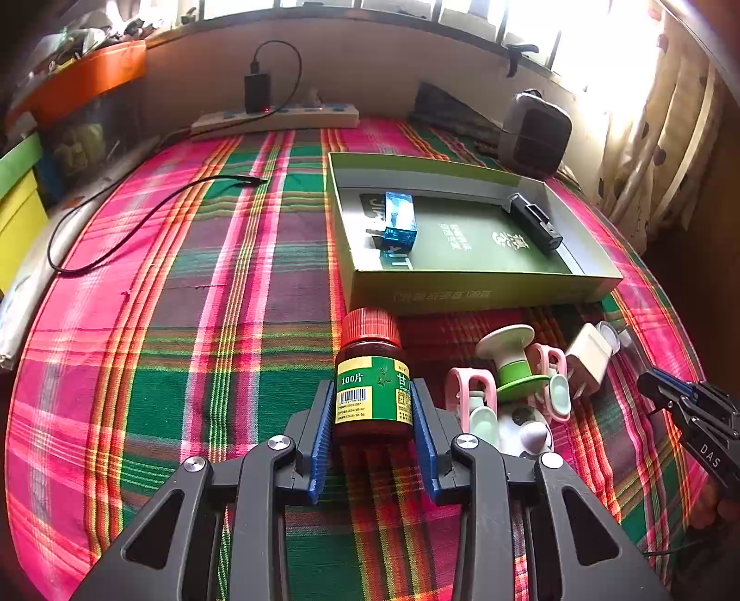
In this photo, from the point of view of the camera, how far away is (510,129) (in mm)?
319

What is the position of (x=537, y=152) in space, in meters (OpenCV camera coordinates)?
(0.259, -0.248, 0.330)

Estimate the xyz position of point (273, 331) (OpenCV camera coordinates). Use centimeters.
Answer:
(-5.0, 0.9, 14.4)

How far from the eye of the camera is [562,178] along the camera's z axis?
16.55 inches

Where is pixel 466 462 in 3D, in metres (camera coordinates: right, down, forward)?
(0.028, 0.043, 0.071)

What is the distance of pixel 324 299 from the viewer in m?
0.161

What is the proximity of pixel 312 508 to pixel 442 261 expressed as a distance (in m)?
0.169

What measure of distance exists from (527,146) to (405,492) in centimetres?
45.3

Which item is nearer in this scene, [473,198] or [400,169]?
[400,169]

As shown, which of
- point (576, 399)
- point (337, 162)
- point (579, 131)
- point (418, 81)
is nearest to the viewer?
point (576, 399)

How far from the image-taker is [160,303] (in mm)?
143

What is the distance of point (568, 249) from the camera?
24.2cm

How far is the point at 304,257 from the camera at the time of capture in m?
0.180

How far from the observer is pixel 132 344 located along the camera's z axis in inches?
4.88

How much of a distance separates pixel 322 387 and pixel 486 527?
0.081 metres

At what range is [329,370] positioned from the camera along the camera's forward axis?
5.36 inches

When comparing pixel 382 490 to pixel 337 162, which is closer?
pixel 382 490

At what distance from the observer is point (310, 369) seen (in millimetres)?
135

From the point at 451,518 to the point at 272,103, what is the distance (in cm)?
58.1

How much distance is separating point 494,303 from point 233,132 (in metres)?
0.412

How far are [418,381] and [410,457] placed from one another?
0.037 m

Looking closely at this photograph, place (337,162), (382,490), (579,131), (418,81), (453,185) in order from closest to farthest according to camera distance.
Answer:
1. (382,490)
2. (337,162)
3. (453,185)
4. (418,81)
5. (579,131)

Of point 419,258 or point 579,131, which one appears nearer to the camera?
point 419,258
